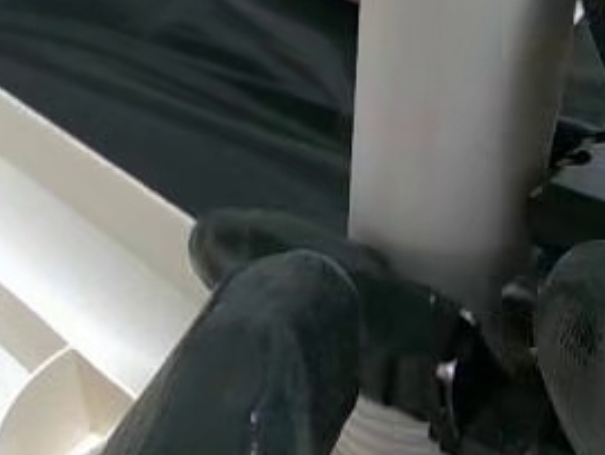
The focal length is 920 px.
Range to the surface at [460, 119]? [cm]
Its depth is about 15.5 centimeters.
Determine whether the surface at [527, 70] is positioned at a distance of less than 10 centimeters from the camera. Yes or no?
No
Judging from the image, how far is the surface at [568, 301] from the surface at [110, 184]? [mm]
Close to 208 millimeters.
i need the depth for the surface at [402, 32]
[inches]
Roughly 6.0 inches.
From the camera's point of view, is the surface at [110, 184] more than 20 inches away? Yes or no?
No
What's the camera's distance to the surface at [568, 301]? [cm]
Its depth is about 8.9 centimeters.
